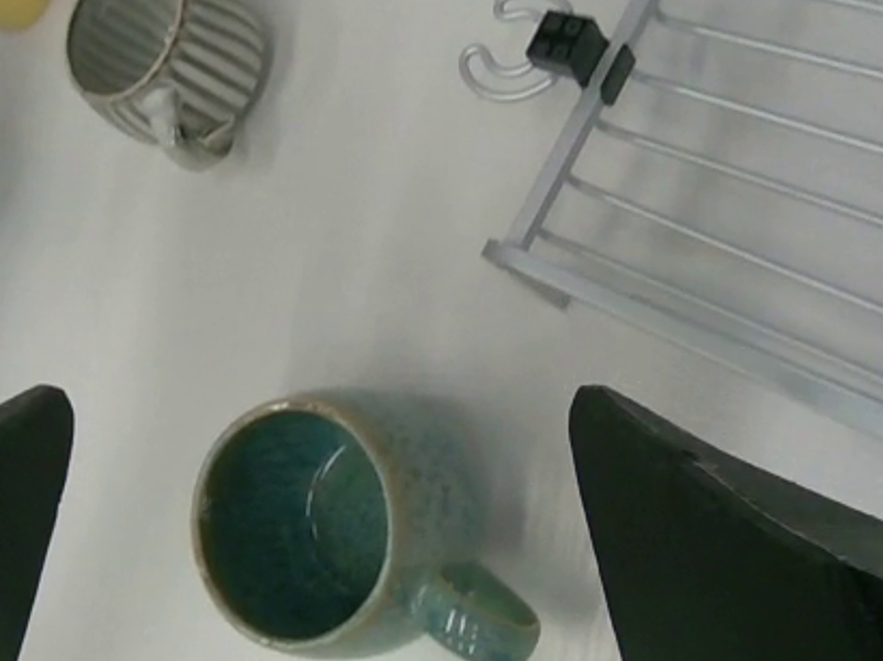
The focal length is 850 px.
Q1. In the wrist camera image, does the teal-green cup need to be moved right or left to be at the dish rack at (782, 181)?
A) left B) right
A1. B)

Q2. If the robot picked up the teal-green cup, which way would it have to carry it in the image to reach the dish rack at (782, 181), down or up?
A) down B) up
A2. B)

